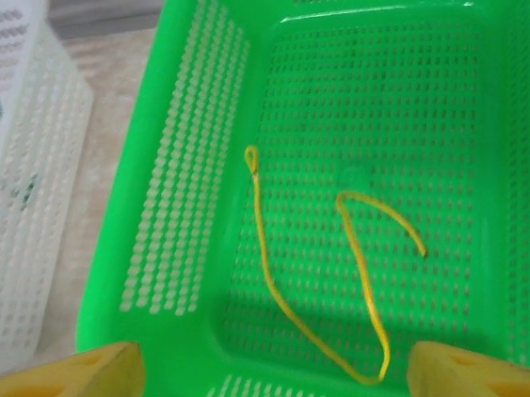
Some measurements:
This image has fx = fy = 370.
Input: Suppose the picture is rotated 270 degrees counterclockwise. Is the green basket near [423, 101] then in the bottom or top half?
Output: bottom
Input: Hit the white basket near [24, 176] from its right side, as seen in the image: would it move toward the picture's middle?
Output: no
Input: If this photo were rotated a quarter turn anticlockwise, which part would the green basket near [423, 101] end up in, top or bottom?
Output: top
